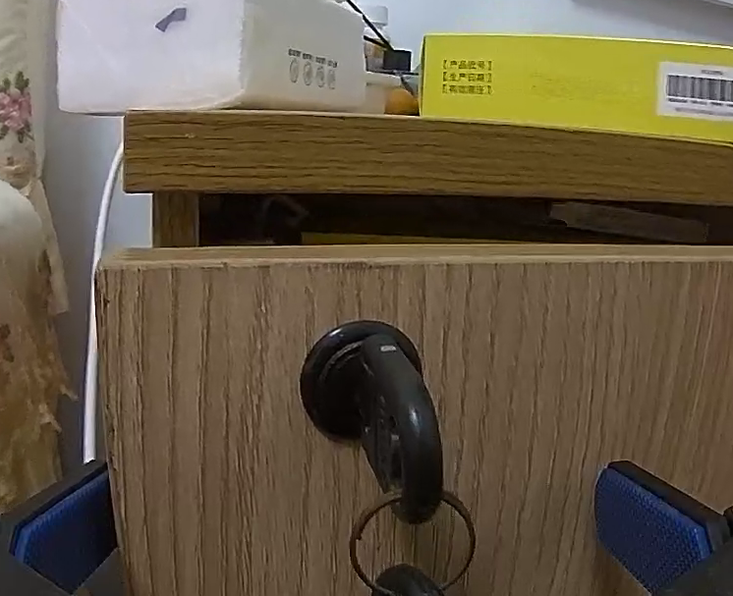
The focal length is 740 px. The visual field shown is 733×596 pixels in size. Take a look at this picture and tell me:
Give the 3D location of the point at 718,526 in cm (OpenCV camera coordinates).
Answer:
(5.3, 3.5, 9.7)

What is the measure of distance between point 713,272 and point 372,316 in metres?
0.075

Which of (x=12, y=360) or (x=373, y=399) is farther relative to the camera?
(x=12, y=360)

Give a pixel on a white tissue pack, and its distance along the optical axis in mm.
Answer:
(214, 38), 242 mm

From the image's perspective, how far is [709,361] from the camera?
14.7 cm

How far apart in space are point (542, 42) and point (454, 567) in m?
0.226

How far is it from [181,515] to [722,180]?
0.785 feet

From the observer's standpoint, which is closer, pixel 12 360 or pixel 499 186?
pixel 499 186

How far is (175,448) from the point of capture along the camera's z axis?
121 millimetres

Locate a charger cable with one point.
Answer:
[96, 259]

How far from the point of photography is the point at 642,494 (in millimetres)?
119

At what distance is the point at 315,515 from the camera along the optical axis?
129 mm

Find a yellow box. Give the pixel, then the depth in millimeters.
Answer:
(602,87), 280 millimeters

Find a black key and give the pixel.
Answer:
(396,426)

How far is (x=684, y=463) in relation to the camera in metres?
0.150

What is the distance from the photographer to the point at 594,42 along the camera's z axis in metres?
0.278

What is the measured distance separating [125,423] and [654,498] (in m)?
0.091

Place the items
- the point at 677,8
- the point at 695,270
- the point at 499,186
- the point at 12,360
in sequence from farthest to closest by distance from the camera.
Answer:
the point at 677,8 > the point at 12,360 > the point at 499,186 > the point at 695,270

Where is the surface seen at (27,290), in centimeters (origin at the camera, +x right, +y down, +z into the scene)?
(-19.4, -0.4, 38.8)

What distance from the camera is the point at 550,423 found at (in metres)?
0.138

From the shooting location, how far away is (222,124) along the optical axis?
0.688 feet
